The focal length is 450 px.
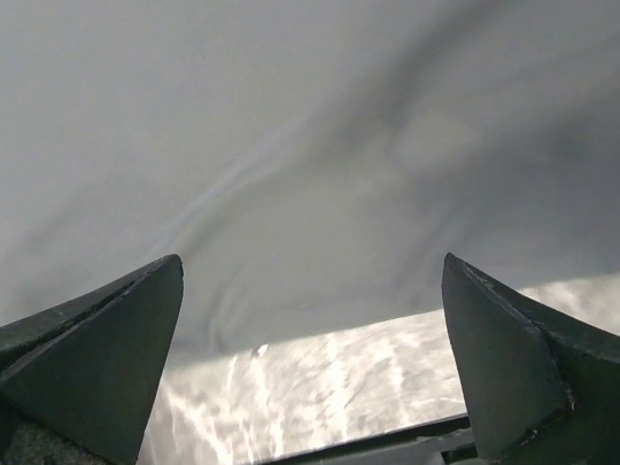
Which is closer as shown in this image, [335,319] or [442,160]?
[442,160]

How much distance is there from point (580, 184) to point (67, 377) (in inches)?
7.58

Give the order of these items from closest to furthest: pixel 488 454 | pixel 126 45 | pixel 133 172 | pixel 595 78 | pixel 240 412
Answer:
pixel 488 454, pixel 595 78, pixel 126 45, pixel 133 172, pixel 240 412

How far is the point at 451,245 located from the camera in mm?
212

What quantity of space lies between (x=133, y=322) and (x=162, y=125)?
163mm

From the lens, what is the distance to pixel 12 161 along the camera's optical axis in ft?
0.994

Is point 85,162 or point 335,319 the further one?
point 85,162

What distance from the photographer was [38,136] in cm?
28.8

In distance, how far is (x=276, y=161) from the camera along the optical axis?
232mm

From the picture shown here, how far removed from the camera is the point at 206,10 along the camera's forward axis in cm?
22.2

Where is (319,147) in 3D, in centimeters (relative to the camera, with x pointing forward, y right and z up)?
(22.2, 0.5, 4.2)

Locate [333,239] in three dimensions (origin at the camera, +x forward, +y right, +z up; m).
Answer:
(0.234, 0.012, -0.003)

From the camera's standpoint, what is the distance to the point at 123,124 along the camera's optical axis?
26.1 centimetres

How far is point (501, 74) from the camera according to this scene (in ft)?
0.600

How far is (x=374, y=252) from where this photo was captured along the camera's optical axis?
228 mm

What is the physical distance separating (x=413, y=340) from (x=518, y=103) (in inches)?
4.94

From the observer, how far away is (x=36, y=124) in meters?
0.286

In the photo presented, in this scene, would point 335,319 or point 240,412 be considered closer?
point 335,319

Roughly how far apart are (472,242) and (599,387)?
0.150 metres

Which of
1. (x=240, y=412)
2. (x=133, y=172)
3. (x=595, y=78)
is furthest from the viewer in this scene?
(x=240, y=412)

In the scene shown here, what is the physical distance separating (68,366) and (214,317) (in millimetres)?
193

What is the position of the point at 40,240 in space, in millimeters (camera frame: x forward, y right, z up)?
(315, -185, -5)

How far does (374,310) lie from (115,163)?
0.174 metres
